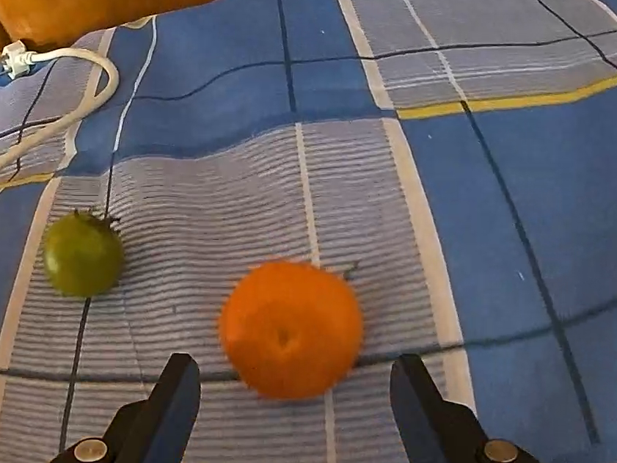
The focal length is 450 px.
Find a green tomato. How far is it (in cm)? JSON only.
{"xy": [81, 257], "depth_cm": 15.3}
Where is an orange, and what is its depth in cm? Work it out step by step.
Position in the image: (292, 329)
Opposite edges: (238, 373), (347, 283)
Apparent size = √((347 - 238)² + (373 - 283)²) = 141 px
True size ≈ 3.9 cm
Distance from the camera = focal length × true size / apparent size = 450 × 3.9 / 141 = 12.4 cm
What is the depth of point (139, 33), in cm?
28.4
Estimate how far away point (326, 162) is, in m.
0.178
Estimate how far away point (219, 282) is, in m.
0.160
